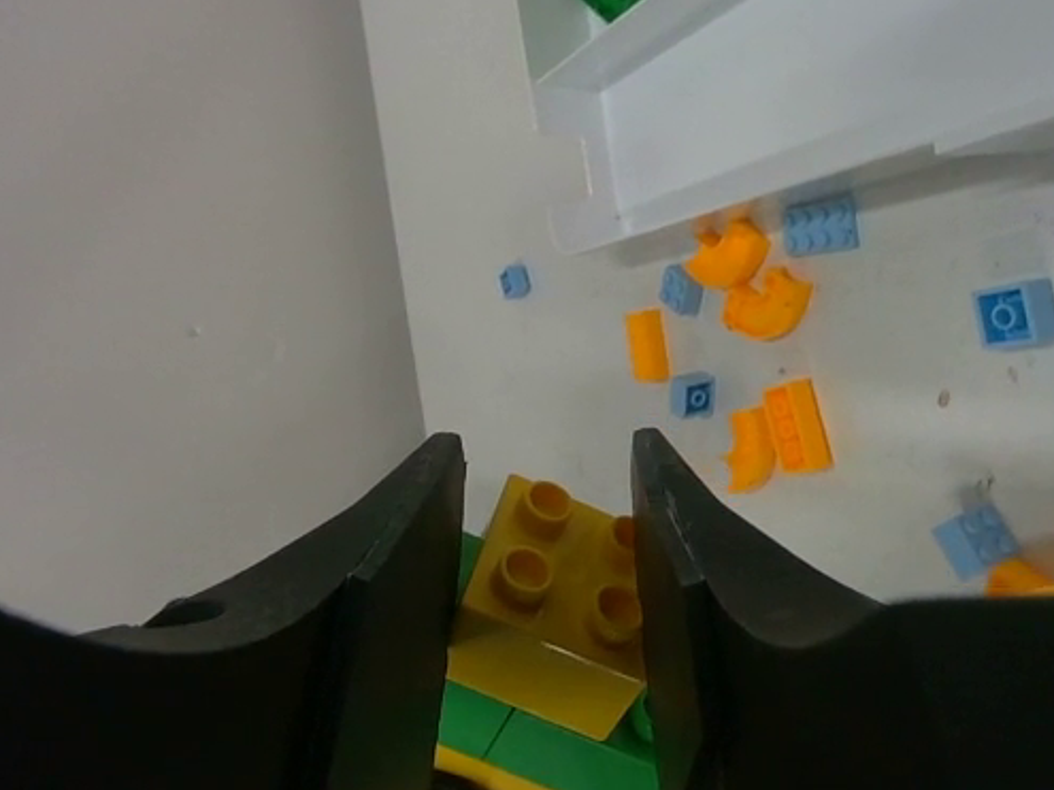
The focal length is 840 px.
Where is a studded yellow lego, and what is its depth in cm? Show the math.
Position in the image: (548, 620)
Opposite edges: (526, 709), (602, 513)
Size in pixels = √((602 − 526)² + (709 − 513)²) = 210 px
True size ≈ 3.4 cm
Distance from the camera = focal length × true size / size in pixels = 840 × 3.4 / 210 = 13.6 cm
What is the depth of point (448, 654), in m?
0.127
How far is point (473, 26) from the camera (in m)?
0.508
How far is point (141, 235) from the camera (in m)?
0.691
